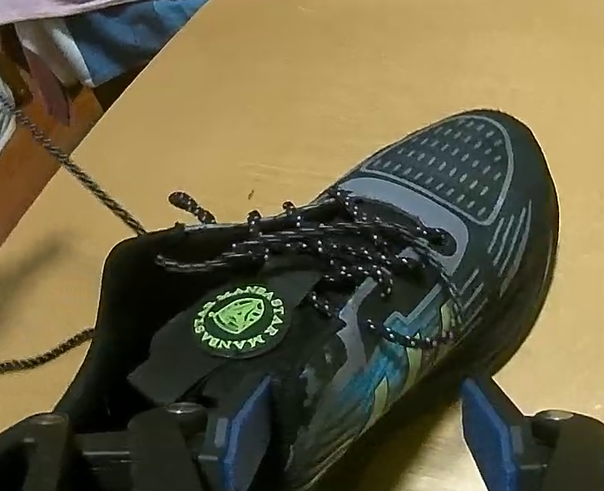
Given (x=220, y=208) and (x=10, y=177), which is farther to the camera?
(x=10, y=177)

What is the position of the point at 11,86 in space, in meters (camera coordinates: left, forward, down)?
(0.643, 1.220, -0.342)

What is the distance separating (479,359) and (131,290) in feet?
0.44

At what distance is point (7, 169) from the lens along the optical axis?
3.607 ft

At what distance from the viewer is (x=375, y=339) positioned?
0.19 meters

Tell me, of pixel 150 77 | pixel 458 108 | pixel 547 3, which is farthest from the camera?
pixel 150 77

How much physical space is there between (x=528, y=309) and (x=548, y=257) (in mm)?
25

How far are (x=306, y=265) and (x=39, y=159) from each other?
1.03 m

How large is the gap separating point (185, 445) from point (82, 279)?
0.30 m

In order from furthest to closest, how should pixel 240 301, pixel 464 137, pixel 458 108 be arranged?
pixel 458 108 → pixel 464 137 → pixel 240 301

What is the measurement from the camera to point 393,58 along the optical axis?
16.13 inches

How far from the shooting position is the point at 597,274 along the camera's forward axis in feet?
0.86

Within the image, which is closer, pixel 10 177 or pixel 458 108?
pixel 458 108

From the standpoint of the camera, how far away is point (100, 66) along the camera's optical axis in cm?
73.8

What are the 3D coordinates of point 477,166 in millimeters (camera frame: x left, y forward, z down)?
(-72, 247, -33)

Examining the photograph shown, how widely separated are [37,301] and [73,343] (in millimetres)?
52

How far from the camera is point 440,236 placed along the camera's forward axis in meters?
0.22

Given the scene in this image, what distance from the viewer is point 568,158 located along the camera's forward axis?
1.024 ft

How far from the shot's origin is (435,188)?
0.785ft

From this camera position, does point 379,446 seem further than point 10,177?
No

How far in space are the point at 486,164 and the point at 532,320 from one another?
0.233 feet

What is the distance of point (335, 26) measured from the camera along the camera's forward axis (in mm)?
458

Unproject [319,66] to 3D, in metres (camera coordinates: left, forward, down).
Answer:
(-0.011, 0.427, -0.126)
